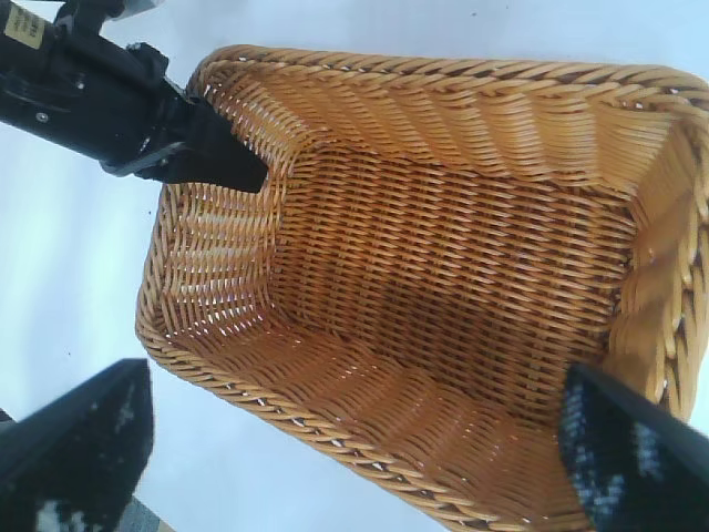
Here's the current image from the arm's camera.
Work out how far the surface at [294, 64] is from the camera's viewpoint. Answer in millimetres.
~296 mm
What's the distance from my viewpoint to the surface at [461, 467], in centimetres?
~25.3 cm
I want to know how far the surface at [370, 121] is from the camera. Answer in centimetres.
~31.8 cm
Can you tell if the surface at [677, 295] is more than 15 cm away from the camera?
yep
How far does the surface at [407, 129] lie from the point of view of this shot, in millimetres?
~309 mm
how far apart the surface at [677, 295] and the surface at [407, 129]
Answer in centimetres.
~16.2 cm
